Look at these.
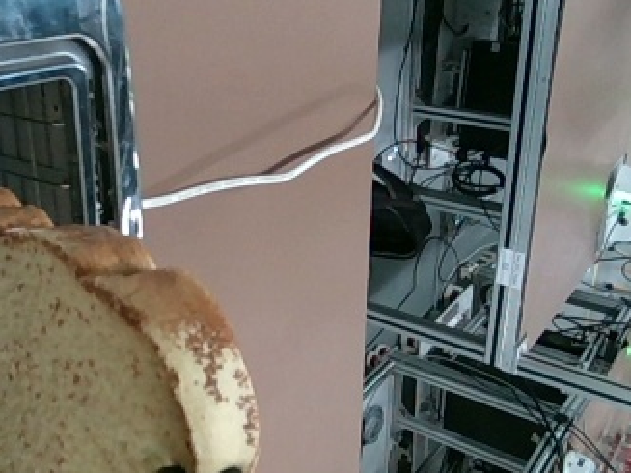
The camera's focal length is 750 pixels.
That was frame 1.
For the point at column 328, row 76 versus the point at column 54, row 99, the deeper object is the point at column 328, row 76.
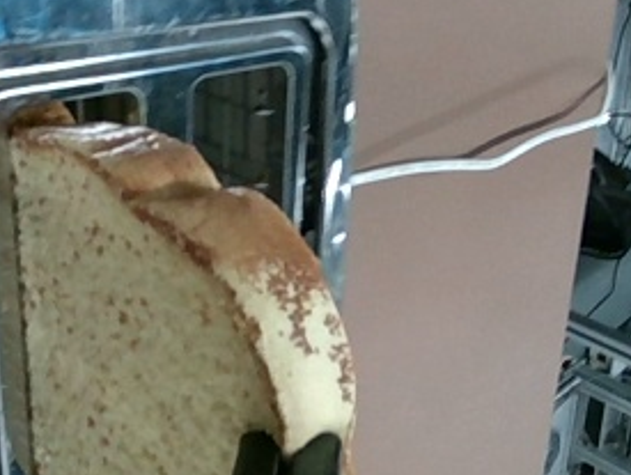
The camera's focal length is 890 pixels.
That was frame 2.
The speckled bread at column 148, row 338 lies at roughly 17.6 cm from the camera.
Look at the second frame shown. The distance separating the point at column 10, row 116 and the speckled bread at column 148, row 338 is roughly 6.5 cm.
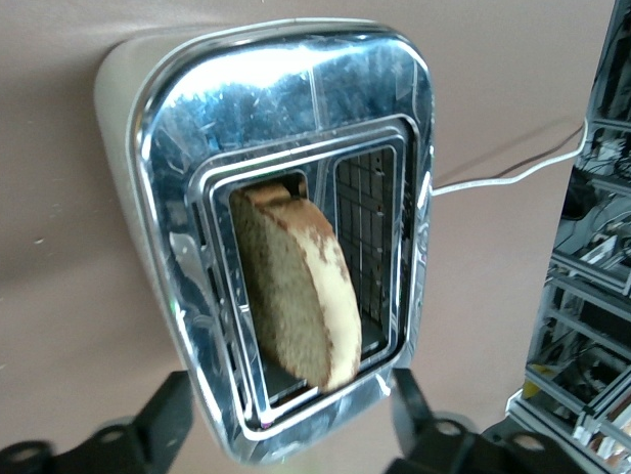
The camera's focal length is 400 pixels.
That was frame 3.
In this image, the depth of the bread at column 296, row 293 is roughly 17.5 cm.
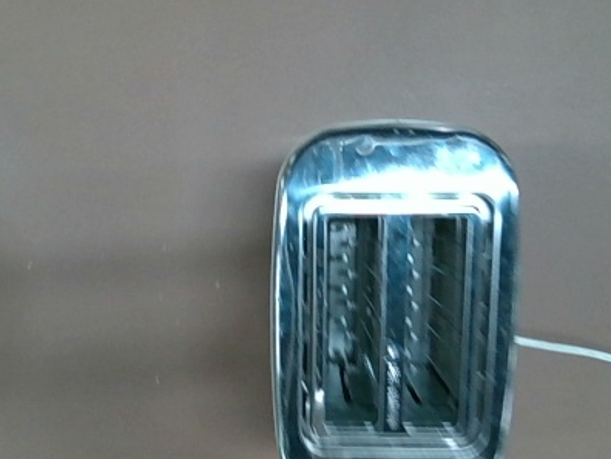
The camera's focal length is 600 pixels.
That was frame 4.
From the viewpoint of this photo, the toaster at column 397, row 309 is 37.3 cm away.
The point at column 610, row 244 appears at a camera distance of 55.0 cm.
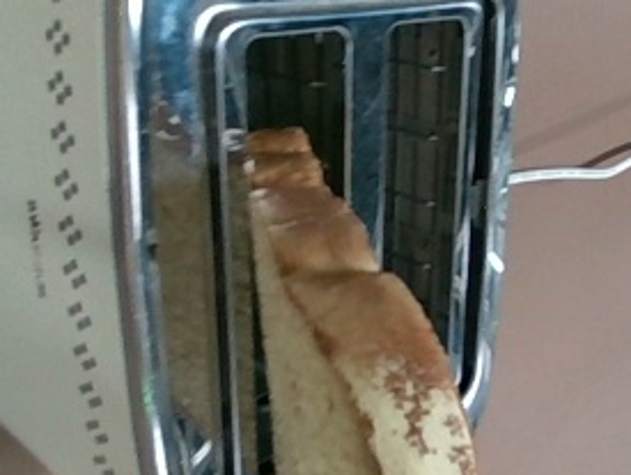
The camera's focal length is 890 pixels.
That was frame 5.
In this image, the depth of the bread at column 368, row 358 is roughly 14.6 cm.
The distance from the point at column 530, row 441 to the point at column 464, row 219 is 48.4 cm.
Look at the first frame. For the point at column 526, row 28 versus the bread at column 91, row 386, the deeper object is the point at column 526, row 28.
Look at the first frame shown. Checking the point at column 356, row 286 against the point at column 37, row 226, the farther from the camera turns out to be the point at column 356, row 286.
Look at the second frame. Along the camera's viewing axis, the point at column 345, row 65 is 27.5 cm out.
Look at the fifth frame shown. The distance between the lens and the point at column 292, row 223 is 18.9 cm.
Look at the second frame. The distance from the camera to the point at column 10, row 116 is 20.2 cm.
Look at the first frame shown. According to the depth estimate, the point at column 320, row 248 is 79.1 cm from the camera.
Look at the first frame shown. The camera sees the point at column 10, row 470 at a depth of 19.8 cm.
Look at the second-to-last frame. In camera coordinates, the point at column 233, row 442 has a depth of 56.5 cm.
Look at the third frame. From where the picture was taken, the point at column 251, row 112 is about 15.0 cm away.
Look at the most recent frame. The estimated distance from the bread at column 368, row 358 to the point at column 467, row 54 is 17.2 cm.
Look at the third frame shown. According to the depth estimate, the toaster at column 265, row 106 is 15.1 cm from the camera.
